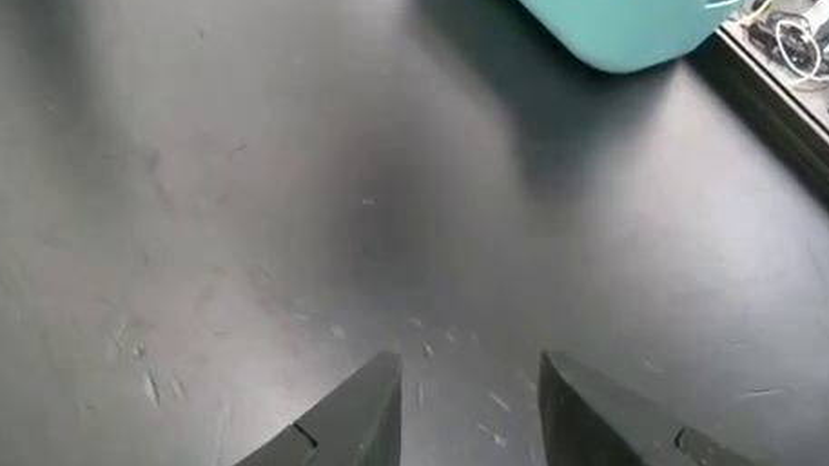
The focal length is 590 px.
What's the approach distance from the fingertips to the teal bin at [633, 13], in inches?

10.0 inches

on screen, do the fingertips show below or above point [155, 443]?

above

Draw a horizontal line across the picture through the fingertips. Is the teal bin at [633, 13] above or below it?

above

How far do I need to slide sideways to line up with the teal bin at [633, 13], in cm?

right by 10.8 centimetres

